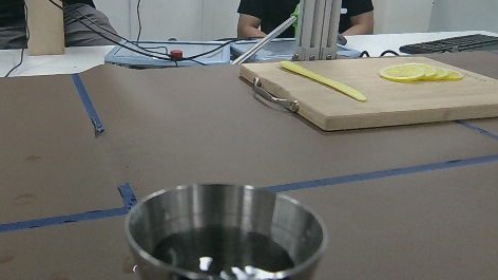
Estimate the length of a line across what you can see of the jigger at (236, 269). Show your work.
True span ~ 6.6 cm
Edges: (137, 269), (313, 269)
Apparent span = 313 - 137 = 176 px
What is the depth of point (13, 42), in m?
1.539
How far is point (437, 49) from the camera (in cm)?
139.5
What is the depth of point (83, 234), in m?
0.334
